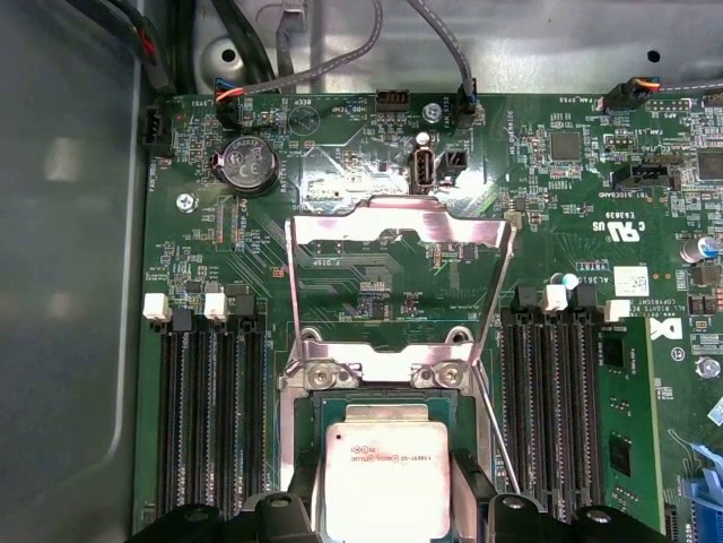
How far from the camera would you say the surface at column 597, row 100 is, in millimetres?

About 176 millimetres from the camera.

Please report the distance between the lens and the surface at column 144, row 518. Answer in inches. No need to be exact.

Somewhere near 6 inches.

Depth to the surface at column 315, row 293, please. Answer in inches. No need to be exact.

It's about 7 inches away.

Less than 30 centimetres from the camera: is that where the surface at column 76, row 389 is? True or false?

True

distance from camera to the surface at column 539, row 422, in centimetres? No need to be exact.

That's 16 centimetres.

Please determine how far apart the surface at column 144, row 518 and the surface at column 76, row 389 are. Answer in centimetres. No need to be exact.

Around 6 centimetres.

